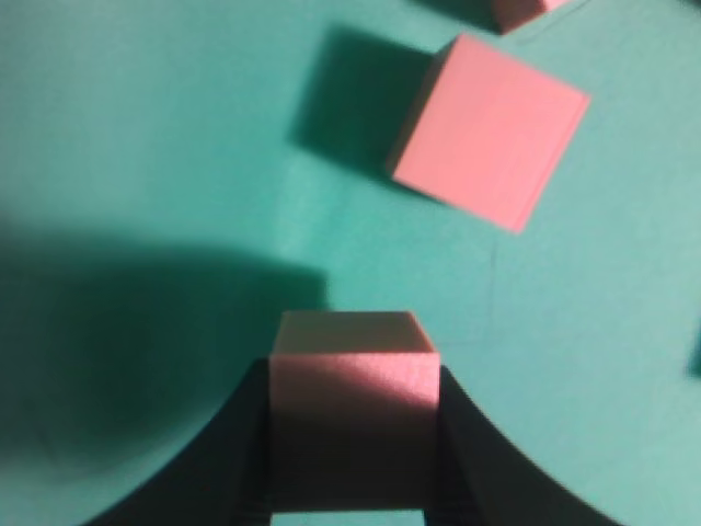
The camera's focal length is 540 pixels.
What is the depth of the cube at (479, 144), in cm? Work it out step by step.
True span ≈ 3.1 cm
Edges: (450, 204), (520, 63)
Span in the image = √((520 − 450)² + (204 − 63)²) = 157 px
Depth = focal length × true span ÷ span in the image = 540 × 3.1 ÷ 157 = 10.7 cm
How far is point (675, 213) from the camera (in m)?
0.147
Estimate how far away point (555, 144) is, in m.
0.110
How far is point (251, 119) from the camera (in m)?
0.137
